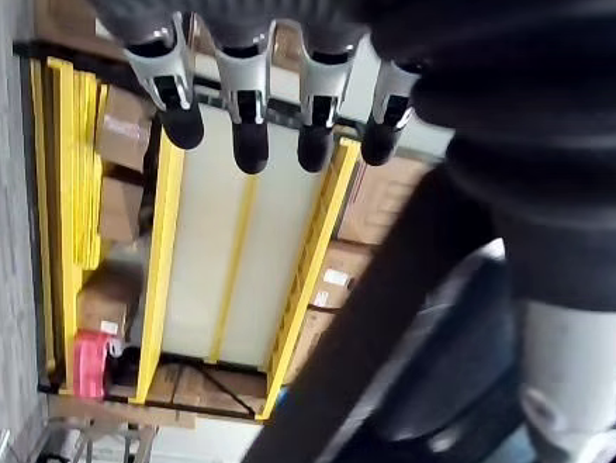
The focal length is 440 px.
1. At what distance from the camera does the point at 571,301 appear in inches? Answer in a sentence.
The picture puts the point at 571,301 at a depth of 2.5 in.
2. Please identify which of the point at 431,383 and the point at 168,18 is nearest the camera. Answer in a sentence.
The nearer to the camera, of the point at 431,383 and the point at 168,18, is the point at 168,18.
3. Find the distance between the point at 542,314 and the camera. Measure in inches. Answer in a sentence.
The distance between the camera and the point at 542,314 comes out to 2.7 in.
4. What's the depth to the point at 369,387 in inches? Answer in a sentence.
The camera is separated from the point at 369,387 by 4.9 in.
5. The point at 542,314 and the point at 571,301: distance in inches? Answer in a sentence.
Between the point at 542,314 and the point at 571,301, the distance is 0.2 in.
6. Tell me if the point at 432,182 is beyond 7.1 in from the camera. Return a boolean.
False
